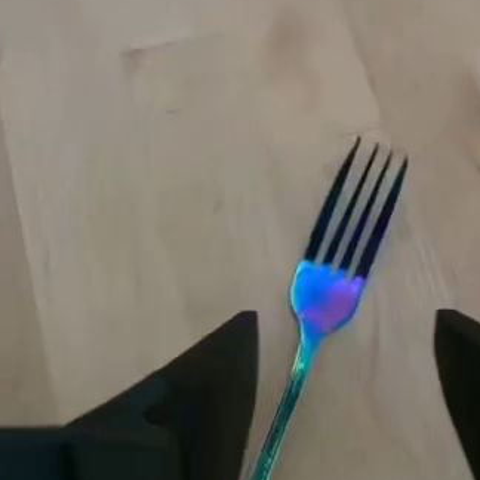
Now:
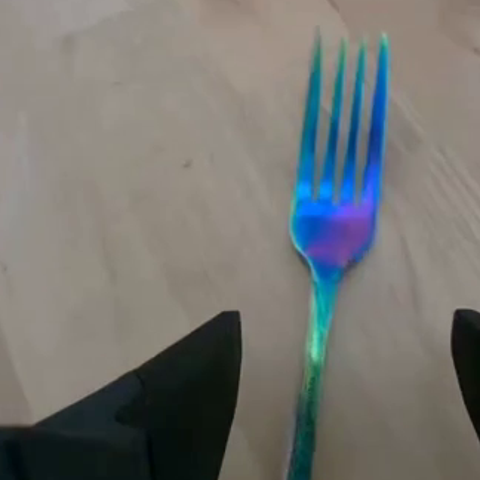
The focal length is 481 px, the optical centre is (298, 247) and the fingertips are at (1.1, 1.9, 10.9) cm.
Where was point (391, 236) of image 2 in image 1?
[368, 312]
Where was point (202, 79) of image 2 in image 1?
[246, 130]
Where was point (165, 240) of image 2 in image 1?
[186, 272]
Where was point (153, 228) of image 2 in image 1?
[178, 259]
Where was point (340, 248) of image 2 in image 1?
[327, 315]
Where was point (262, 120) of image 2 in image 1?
[289, 183]
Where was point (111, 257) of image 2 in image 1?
[140, 276]
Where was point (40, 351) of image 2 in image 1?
[73, 347]
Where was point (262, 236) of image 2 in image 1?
[268, 288]
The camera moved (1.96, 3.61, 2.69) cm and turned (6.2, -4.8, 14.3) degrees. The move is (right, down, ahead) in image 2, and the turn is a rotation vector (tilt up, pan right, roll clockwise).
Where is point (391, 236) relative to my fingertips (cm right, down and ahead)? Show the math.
Match in image 1: (368, 312)
Lens distortion: small
Without the rotation = (368, 312) rotated by (-6.2, 4.8, -14.3) degrees = (432, 342)
Shift in y = 342 - 236 = 106 px
Pixels from centre = 342 - 247 = 95 px
Depth = (focal length * move down - pixels from centre * move ahead) / shift = (481 * 3.61 - 95 * 2.69) / 106 = (1736.41 - 255.55) / 106 = 1480.86 / 106 = 14.0 cm
Right of the camera = (x - centre x) * depth / focal length = (391 - 298) * 14.0 / 481 = 2.7 cm
Down from the camera = (y - centre y) * depth / focal length = (236 - 247) * 14.0 / 481 = -0.3 cm
Offset = (right, down, depth) - fingertips = (2.7, -0.3, 14.0) - (1.1, 1.9, 10.9) = (1.6, -2.2, 3.1) cm
Between the fingers? no
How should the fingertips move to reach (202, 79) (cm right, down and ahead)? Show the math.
Match in image 1: (246, 130)
Lens distortion: small
Without the rotation = (246, 130) rotated by (-6.2, 4.8, -14.3) degrees = (267, 195)
Shift in y = 195 - 79 = 116 px
Pixels from centre = 195 - 247 = -52 px
Depth = (focal length * move down - pixels from centre * move ahead) / shift = (481 * 3.61 - (-52) * 2.69) / 116 = (1736.41 - (-139.88)) / 116 = 1876.29 / 116 = 16.2 cm
Right of the camera = (x - centre x) * depth / focal length = (202 - 298) * 16.2 / 481 = -3.2 cm
Down from the camera = (y - centre y) * depth / focal length = (79 - 247) * 16.2 / 481 = -5.7 cm
Offset = (right, down, depth) - fingertips = (-3.2, -5.7, 16.2) - (1.1, 1.9, 10.9) = (-4.3, -7.6, 5.3) cm
Between the fingers? no
